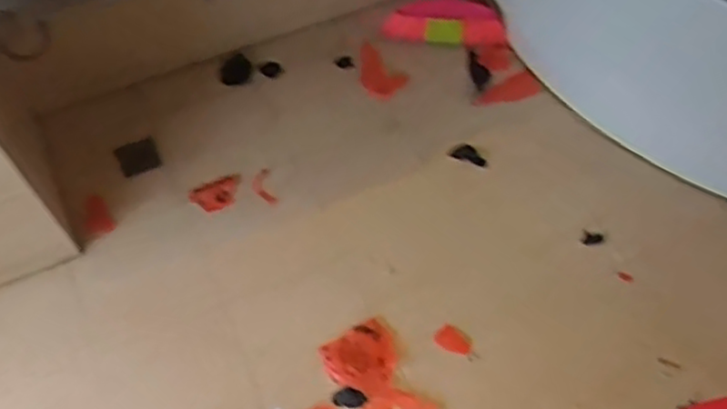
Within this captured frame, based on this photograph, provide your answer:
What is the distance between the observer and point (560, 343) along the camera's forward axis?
1682 millimetres

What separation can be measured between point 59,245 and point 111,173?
1.010ft

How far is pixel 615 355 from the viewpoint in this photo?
1.66m

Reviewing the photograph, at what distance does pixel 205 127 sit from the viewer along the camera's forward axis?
81.28 inches

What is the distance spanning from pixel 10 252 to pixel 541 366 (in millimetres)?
1218

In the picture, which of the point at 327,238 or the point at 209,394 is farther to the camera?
the point at 327,238

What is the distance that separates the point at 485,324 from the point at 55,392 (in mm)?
948

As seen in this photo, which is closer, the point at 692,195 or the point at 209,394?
the point at 209,394

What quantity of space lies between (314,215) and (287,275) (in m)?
0.17

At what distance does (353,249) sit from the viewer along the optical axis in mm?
1631

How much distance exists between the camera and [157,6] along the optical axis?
179.1 cm

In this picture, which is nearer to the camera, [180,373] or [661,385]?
[180,373]

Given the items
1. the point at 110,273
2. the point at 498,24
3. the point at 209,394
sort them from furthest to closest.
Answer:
1. the point at 498,24
2. the point at 110,273
3. the point at 209,394

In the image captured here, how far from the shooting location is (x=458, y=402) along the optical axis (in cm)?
148.9

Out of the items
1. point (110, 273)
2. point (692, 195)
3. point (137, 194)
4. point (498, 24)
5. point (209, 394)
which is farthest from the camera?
point (498, 24)

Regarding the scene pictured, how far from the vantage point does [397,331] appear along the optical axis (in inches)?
62.01

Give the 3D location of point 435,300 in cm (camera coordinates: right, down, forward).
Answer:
(16.7, 22.4, 163.0)

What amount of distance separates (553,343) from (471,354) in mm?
236

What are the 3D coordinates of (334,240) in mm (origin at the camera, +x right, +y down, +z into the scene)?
(-69, 85, 1636)

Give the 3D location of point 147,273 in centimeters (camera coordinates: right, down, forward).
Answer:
(-50.6, 16.1, 161.5)

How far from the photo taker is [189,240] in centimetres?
167.7

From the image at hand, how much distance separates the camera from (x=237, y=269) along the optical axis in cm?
163.1

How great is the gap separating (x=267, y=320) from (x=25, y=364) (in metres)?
0.52
